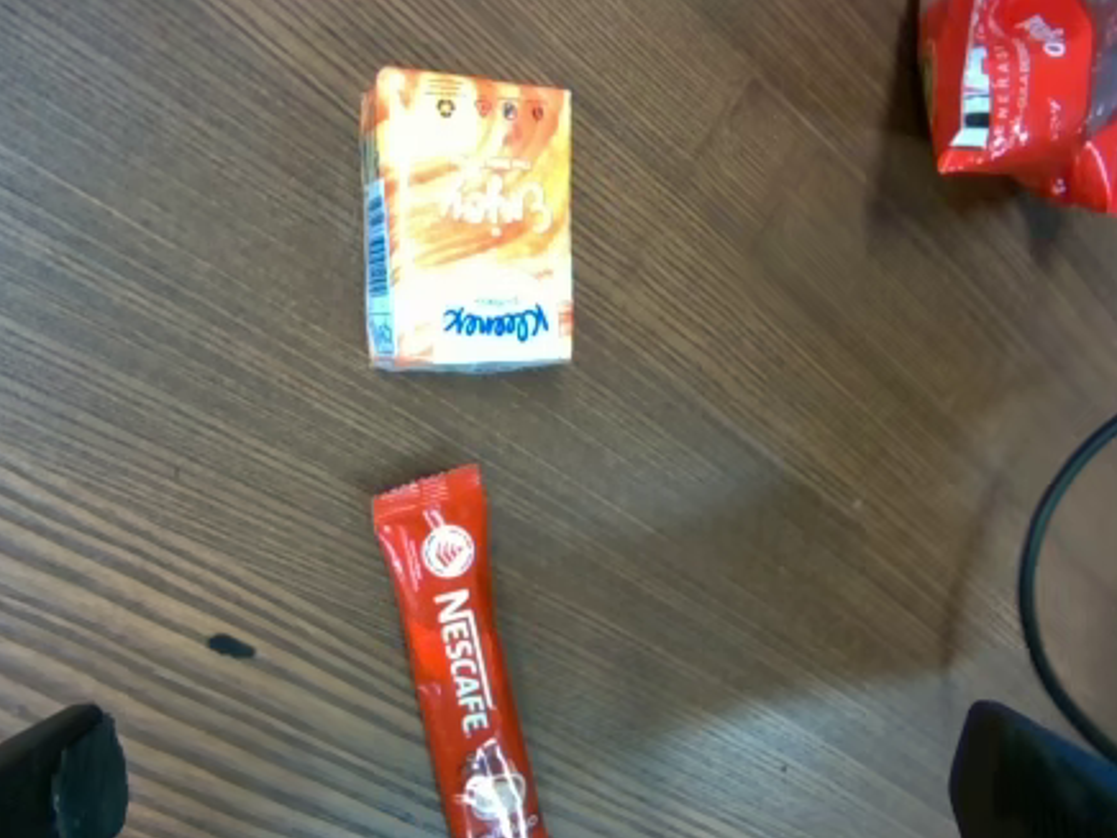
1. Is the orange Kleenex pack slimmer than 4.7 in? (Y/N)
Y
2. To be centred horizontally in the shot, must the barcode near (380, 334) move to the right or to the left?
right
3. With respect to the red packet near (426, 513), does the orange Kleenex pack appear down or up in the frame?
up
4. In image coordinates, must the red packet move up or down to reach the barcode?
up
